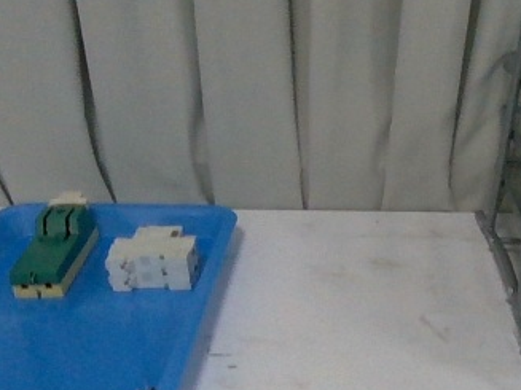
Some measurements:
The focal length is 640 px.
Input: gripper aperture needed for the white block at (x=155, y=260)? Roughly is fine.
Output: 8 cm.
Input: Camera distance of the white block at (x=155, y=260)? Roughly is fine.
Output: 58 cm.
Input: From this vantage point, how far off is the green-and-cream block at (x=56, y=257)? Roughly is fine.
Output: 59 cm.
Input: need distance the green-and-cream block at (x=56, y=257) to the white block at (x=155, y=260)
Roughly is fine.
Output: 10 cm.
